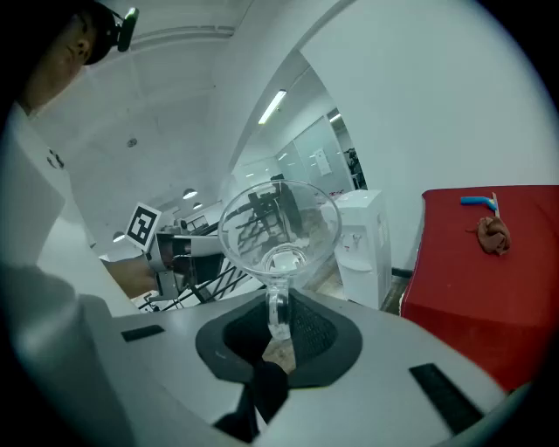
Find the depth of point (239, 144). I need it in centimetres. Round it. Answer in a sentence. From the viewpoint of this photo, point (239, 144) is 214 centimetres away.
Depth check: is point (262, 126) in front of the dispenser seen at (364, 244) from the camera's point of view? No.
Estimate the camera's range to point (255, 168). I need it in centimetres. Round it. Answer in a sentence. The distance from the camera to point (255, 168) is 419 centimetres.
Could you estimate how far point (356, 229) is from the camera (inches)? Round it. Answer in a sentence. Measured from the camera, point (356, 229) is 25 inches away.
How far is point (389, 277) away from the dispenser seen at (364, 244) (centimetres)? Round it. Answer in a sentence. The estimated distance from the dispenser seen at (364, 244) to point (389, 277) is 51 centimetres.
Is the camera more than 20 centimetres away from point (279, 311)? No.
